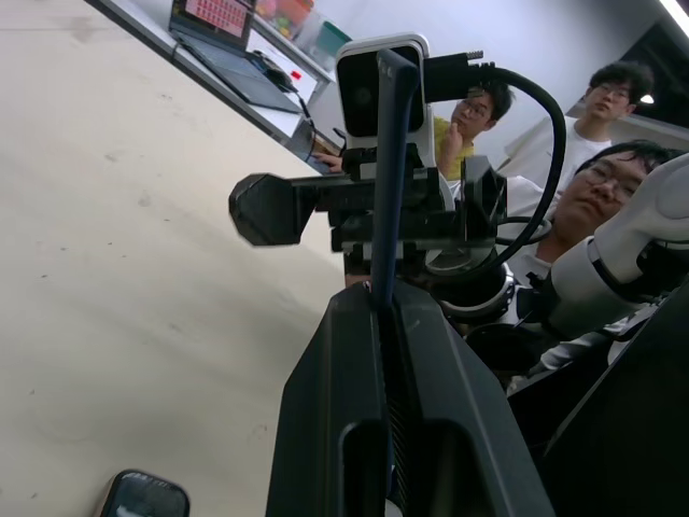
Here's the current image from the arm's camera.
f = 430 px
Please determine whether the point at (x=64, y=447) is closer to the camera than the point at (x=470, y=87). yes
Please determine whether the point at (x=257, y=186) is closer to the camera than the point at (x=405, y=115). no
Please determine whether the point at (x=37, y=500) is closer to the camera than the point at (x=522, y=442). no
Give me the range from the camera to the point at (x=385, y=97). 6.9cm
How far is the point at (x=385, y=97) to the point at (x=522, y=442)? 5.6cm
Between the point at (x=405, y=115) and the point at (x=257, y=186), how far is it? 12.4cm
